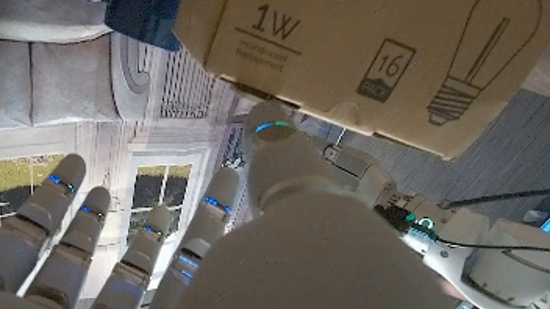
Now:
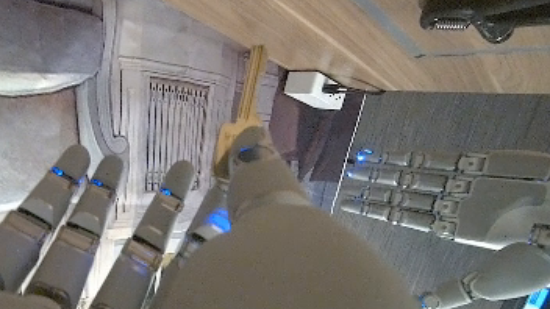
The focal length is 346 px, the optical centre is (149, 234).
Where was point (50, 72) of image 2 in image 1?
[92, 24]
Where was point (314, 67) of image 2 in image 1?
hidden
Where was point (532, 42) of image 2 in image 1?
hidden
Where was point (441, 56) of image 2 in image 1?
hidden
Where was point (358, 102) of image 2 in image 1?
hidden
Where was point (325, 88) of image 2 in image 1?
hidden
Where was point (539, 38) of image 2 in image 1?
hidden
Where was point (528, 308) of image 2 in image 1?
hidden
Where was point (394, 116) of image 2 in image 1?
hidden
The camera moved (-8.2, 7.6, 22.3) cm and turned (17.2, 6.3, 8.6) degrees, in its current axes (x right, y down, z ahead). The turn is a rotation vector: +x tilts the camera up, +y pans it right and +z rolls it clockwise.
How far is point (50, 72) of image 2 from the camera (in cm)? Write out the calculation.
In image 1: (92, 24)
Lens distortion: small, but non-square pixels can throw off triangulation
Depth by eye ≈ 48.5 cm
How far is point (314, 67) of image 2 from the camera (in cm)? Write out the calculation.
In image 1: hidden, so can't triangulate
Depth by eye ≈ 73.5 cm
